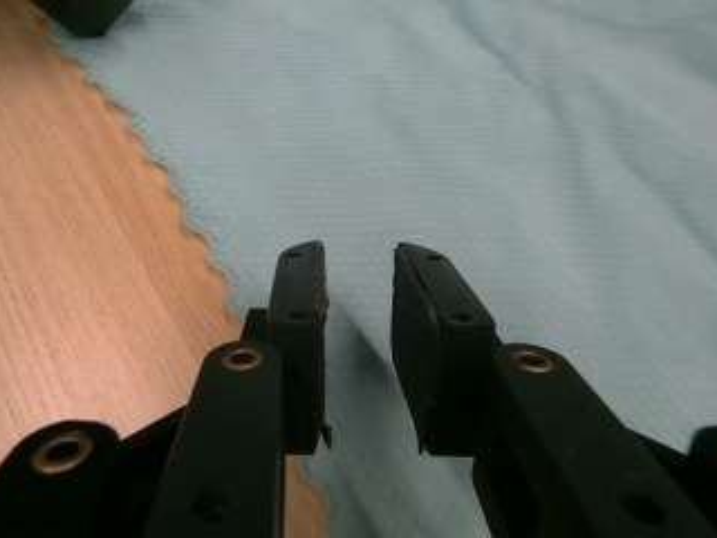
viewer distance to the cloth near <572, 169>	0.152 m.
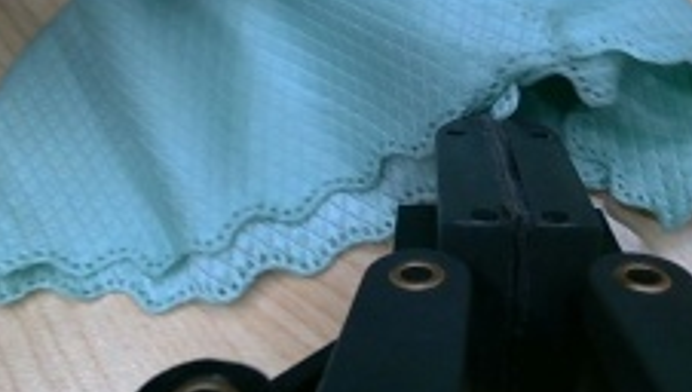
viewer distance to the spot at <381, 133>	0.101 m.
